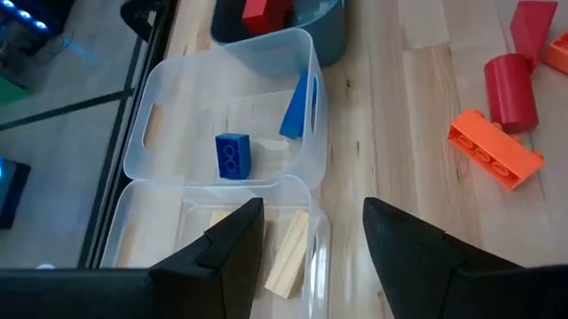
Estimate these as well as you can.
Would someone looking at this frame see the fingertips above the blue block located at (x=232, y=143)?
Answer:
no
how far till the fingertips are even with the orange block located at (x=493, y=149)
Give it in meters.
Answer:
0.105 meters
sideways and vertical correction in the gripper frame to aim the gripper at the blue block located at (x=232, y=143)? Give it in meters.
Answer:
left: 0.068 meters / down: 0.029 meters
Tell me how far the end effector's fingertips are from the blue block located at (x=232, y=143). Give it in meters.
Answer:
0.209 meters
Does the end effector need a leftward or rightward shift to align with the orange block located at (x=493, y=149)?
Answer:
right
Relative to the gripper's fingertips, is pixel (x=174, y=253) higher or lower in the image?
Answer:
lower
